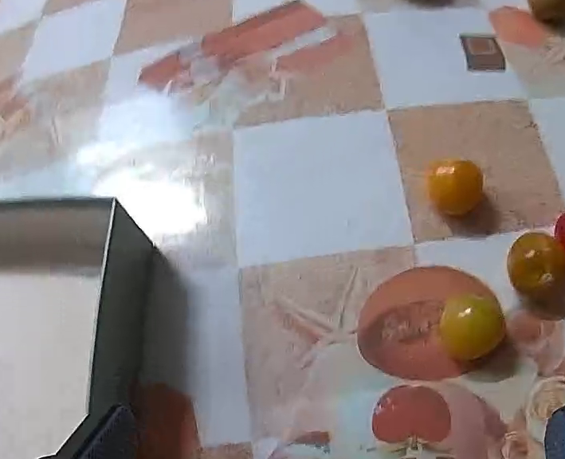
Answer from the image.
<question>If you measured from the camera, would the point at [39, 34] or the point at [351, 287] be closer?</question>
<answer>The nearer one is the point at [351, 287].</answer>
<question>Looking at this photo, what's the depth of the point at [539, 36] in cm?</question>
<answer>Roughly 21.3 centimetres from the viewpoint.</answer>
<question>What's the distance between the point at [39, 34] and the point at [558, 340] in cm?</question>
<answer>Best guess: 32.4 centimetres.</answer>
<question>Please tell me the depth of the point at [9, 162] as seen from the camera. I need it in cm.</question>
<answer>Around 22.6 centimetres.</answer>
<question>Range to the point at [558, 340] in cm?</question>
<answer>Somewhere near 15.3 centimetres.</answer>
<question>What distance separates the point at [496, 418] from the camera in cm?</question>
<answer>14.6 centimetres, roughly.</answer>
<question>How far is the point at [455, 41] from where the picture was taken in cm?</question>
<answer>21.7 centimetres from the camera.</answer>
